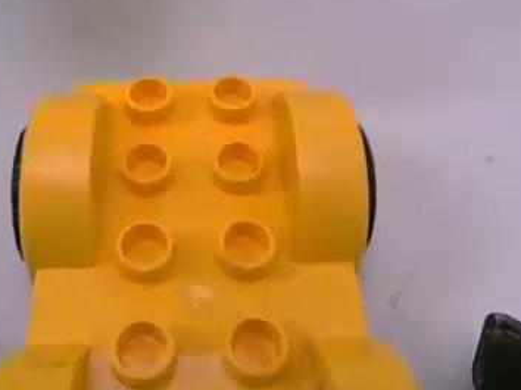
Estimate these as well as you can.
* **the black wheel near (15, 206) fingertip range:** 1.5 inches
